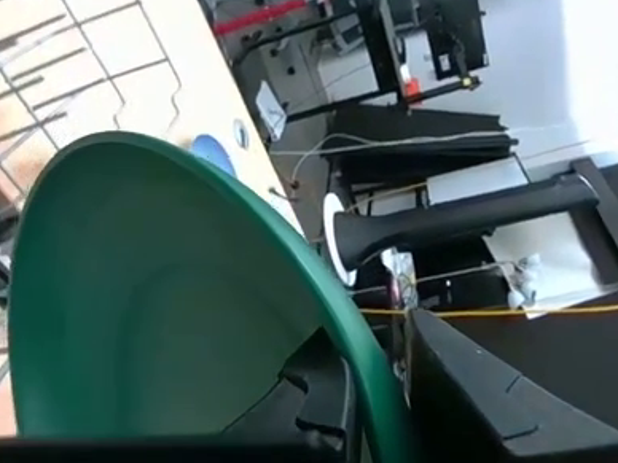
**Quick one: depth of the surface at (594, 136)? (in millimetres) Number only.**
3490

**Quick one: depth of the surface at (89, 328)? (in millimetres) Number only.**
175

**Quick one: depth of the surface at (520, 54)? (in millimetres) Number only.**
3371

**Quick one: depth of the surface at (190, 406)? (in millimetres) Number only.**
158

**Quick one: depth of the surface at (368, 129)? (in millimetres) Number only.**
3138

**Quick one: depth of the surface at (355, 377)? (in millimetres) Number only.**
76

